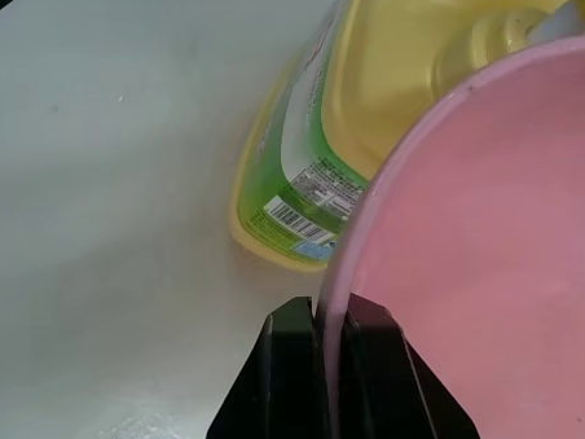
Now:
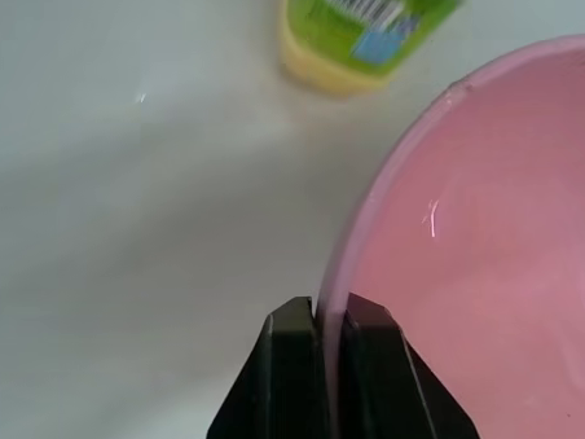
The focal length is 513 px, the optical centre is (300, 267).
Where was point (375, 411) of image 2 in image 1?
on the gripper
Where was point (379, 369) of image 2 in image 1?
on the gripper
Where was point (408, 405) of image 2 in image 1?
on the gripper
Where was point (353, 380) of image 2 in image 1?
on the gripper
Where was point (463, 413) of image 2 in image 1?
on the gripper
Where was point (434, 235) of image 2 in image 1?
out of view
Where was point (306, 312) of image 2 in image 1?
on the gripper
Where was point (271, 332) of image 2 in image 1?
on the gripper
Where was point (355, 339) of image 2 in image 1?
on the gripper
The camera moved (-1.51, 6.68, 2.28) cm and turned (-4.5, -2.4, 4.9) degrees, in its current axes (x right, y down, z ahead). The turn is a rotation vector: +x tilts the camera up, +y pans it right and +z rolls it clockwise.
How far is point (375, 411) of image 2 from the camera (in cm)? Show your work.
Same point in image 1: it moves with the camera, so can't triangulate
Estimated depth ≈ 6.5 cm
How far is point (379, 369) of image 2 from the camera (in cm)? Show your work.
Same point in image 1: it moves with the camera, so can't triangulate
Estimated depth ≈ 7.0 cm
